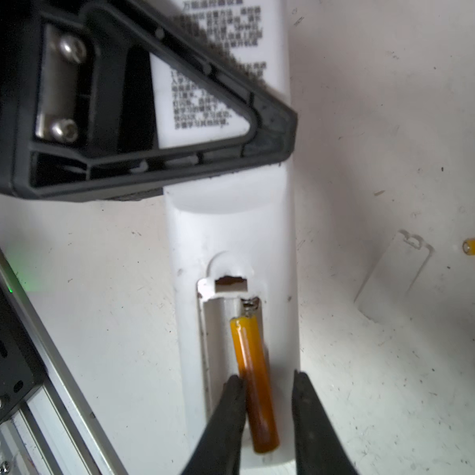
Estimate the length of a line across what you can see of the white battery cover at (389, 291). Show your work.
Physical size ~ 6.6 cm
Edges: (372, 321), (420, 237)
Apparent size = sqrt((420 - 372)**2 + (321 - 237)**2) = 97 px
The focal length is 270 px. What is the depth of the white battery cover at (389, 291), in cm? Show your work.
Depth = focal length * physical size / apparent size = 270 * 6.6 / 97 = 18.4 cm
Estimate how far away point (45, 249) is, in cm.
25.2
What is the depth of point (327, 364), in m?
0.194
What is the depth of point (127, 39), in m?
0.084
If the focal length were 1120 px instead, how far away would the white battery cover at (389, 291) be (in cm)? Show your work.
Depth = focal length * physical size / apparent size = 1120 * 6.6 / 97 = 76.2 cm
